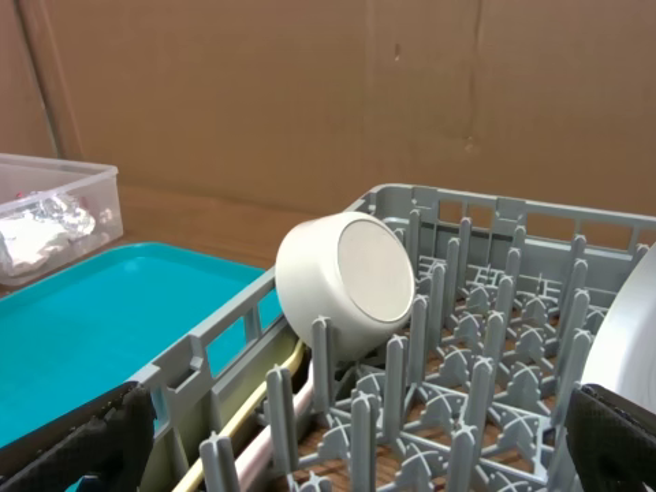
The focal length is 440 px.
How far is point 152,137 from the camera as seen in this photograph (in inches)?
33.31

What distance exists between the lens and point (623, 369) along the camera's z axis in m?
0.26

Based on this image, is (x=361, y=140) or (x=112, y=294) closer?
(x=112, y=294)

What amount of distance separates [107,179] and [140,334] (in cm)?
26.0

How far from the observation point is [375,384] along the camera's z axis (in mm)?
320

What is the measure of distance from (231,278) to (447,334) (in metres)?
0.26

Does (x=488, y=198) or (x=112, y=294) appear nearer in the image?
(x=488, y=198)

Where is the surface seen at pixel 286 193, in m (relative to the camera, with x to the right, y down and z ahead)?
(-0.067, -0.087, 0.742)

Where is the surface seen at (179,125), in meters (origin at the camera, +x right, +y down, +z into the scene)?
(-0.259, -0.213, 0.799)

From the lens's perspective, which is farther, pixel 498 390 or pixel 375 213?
pixel 375 213

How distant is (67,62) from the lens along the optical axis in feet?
2.92

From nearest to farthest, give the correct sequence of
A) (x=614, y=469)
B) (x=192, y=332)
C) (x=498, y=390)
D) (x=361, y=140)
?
(x=614, y=469)
(x=192, y=332)
(x=498, y=390)
(x=361, y=140)

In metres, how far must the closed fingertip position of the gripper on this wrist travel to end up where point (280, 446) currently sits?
0.20

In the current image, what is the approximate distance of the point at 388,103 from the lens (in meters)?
0.60

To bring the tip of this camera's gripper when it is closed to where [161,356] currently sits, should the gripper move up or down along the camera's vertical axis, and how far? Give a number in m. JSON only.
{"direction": "down", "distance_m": 0.026}

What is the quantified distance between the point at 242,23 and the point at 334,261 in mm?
511

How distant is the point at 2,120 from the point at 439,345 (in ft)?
3.27

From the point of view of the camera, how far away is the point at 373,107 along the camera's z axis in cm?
61.4

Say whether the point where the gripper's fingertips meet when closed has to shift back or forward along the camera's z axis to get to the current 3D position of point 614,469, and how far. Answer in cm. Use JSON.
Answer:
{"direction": "back", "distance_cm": 1.9}

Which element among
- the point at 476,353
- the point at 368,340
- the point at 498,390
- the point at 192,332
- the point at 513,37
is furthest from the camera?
the point at 513,37

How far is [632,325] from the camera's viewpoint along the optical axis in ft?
0.94

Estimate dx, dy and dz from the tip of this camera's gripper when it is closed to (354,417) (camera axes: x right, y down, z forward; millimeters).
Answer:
(7, 53, 131)

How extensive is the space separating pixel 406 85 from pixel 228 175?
0.36m

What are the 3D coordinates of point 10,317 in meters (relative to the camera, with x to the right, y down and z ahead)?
(-0.320, 0.073, 0.469)

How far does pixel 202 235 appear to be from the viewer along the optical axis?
65.2 centimetres

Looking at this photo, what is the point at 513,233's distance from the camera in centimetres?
46.8

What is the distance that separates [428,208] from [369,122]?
0.611 feet
